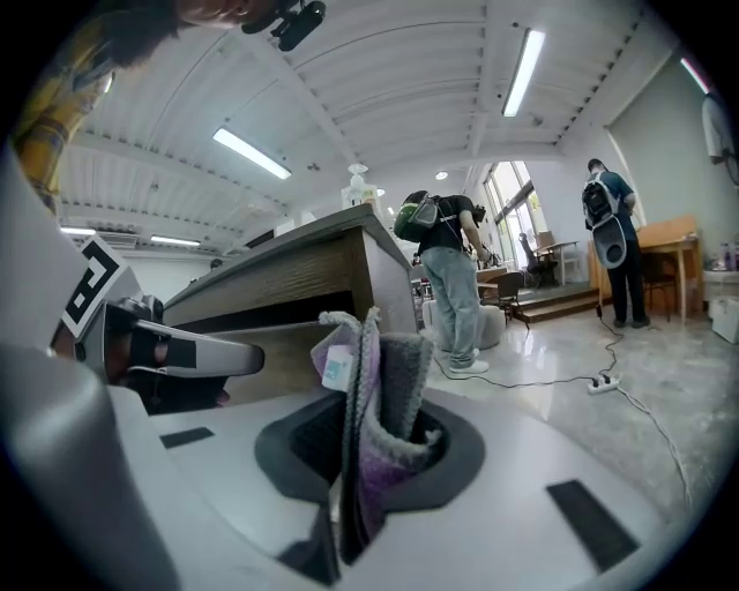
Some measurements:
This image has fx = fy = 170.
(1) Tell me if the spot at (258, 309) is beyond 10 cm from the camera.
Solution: Yes
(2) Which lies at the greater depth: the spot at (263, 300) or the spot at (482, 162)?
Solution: The spot at (482, 162)
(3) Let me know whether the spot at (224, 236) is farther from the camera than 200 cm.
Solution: Yes
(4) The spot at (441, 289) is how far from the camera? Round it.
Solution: Approximately 122 cm
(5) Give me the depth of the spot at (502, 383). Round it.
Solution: Approximately 85 cm
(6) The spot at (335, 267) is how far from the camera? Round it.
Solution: Approximately 15 cm
